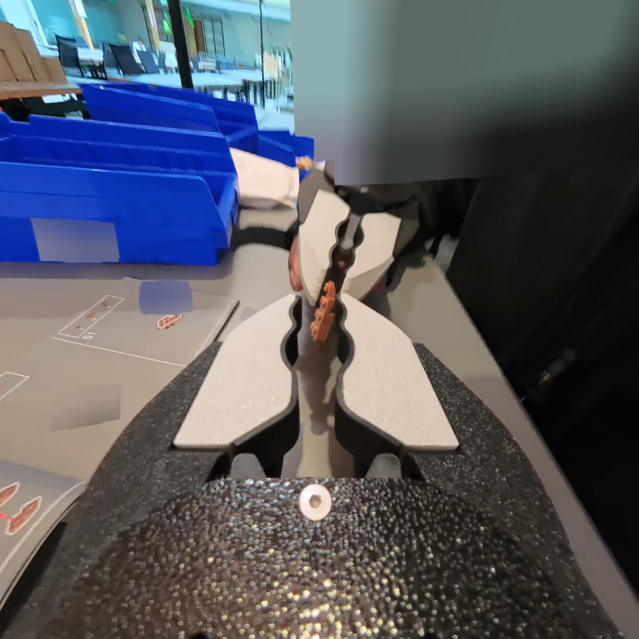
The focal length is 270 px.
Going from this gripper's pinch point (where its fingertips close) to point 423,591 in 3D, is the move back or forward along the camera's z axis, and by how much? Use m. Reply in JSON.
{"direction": "back", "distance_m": 0.104}

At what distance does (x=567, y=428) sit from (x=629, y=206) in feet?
0.49

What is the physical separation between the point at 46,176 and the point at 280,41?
6809mm

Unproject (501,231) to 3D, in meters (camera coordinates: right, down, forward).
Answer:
(0.180, -0.087, 0.265)

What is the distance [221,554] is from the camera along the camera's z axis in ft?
0.14

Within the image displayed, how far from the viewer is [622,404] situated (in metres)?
0.16

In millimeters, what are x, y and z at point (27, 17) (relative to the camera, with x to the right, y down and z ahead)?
(-4635, -4799, 4260)

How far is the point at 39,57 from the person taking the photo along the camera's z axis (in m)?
1.84

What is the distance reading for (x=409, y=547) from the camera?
0.143 feet

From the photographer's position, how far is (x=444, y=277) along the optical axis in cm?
37.4

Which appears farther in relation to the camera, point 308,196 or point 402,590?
point 308,196

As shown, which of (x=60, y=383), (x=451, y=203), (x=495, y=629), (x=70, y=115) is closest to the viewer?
(x=495, y=629)

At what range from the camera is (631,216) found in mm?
161

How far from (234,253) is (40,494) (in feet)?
0.94

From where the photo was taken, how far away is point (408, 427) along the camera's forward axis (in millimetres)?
66

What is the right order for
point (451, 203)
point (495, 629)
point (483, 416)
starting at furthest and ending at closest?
1. point (451, 203)
2. point (483, 416)
3. point (495, 629)

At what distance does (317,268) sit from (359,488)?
127 millimetres

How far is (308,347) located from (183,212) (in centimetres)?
18.7

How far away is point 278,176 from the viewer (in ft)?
1.61

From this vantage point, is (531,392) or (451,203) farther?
(451,203)

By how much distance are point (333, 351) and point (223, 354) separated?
6.66 inches

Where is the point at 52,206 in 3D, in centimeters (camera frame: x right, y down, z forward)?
(-24.9, -10.6, 25.1)

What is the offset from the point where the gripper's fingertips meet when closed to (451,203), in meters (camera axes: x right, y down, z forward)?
(0.180, -0.147, 0.220)

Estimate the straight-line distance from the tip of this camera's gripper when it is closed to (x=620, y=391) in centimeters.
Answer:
19.1

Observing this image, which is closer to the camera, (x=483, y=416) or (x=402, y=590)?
(x=402, y=590)

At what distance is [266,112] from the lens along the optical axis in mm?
2387

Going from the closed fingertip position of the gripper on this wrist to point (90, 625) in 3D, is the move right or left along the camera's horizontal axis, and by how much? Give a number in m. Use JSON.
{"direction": "left", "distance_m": 0.030}
